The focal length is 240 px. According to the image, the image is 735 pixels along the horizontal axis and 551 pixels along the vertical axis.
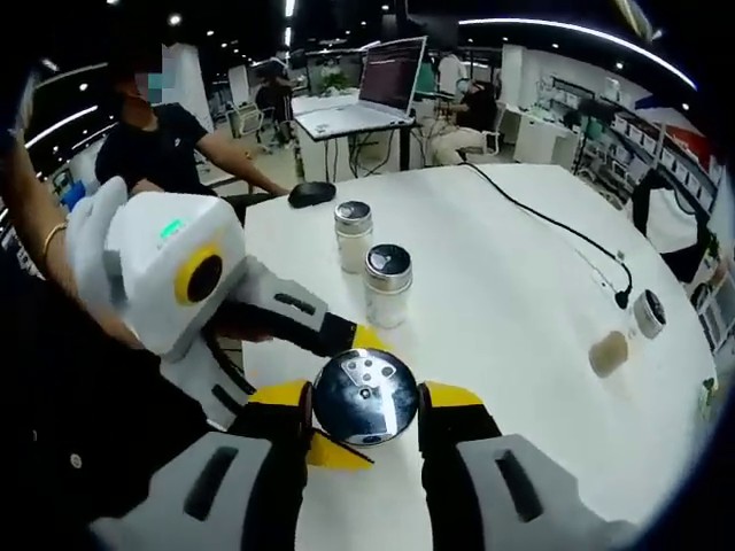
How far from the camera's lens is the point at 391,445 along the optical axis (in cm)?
18.0

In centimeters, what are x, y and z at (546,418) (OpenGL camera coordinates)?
(19.8, -15.7, -17.1)

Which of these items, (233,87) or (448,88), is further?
(233,87)

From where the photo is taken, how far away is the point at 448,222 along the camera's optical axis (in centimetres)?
40.8

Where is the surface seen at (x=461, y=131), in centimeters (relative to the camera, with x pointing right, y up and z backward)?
(79.8, 118.3, -162.6)

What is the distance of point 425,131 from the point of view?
171.1cm

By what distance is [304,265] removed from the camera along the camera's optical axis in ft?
1.132

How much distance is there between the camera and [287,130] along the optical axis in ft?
9.967

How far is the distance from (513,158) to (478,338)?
11.593 ft

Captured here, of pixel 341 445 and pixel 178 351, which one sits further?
pixel 341 445

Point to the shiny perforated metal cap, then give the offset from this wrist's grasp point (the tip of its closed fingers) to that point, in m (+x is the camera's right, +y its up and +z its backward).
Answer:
(366,396), offset (-0.010, -0.002, 0.025)

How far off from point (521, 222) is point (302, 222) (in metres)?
0.436

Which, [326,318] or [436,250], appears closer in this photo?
[326,318]

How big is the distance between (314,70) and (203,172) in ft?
7.806

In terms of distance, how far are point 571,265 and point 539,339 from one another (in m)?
0.203

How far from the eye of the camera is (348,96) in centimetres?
214.7

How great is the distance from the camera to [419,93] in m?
1.370

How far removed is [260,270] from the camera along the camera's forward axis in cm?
14.0
